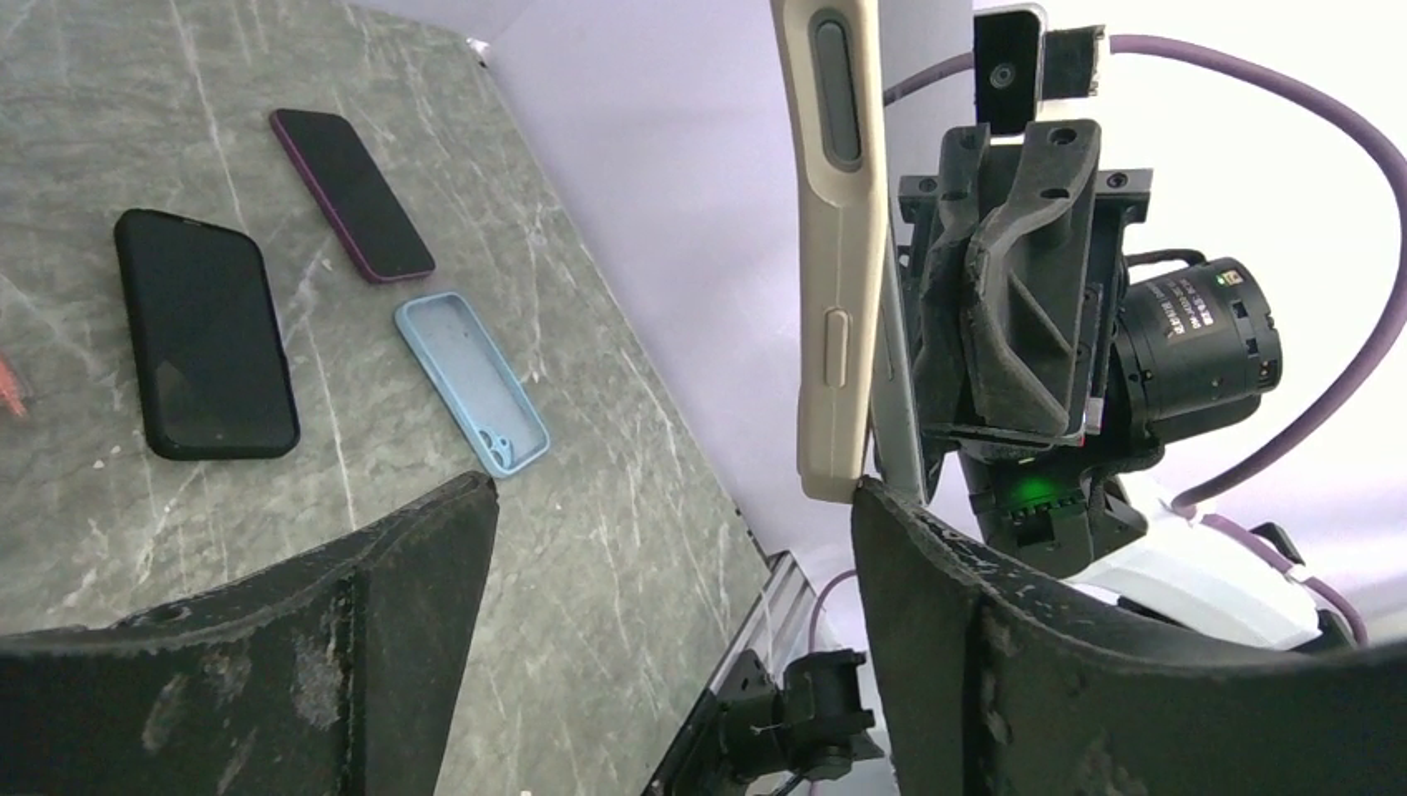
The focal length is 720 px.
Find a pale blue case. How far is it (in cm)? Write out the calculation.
Location: (452, 344)
Endpoints: (422, 296), (527, 463)
Size in pixels = sqrt((527 - 422)^2 + (463 - 296)^2) = 197 px
True size: about 15.5 cm
Distance = focal length * true size / size in pixels = 720 * 15.5 / 197 = 56.6 cm
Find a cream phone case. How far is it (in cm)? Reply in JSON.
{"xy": [813, 53], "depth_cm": 9.3}
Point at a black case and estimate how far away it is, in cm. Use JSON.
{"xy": [168, 448], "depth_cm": 36.5}
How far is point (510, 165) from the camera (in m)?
0.757
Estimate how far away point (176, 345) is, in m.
0.386
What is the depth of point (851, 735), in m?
0.537
